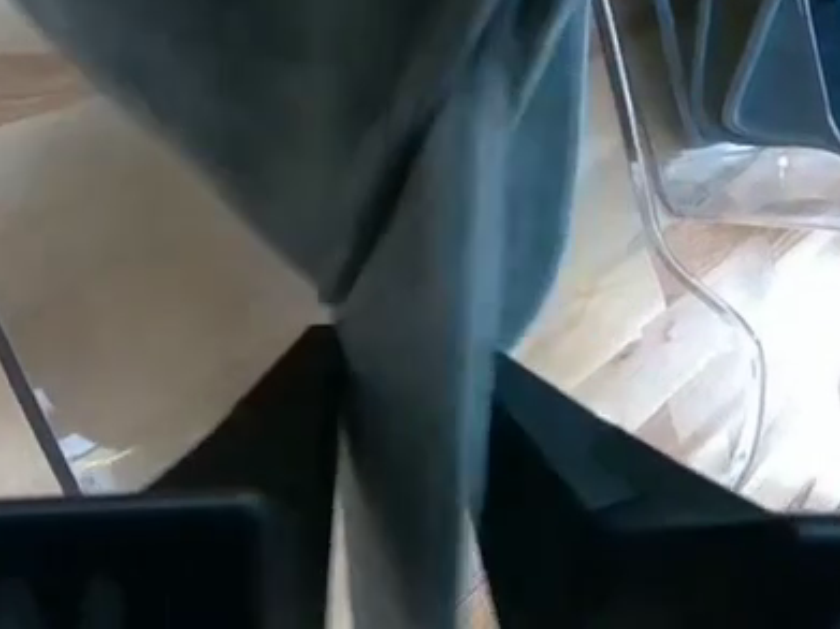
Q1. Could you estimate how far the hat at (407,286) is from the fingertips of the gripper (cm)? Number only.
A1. 2.6

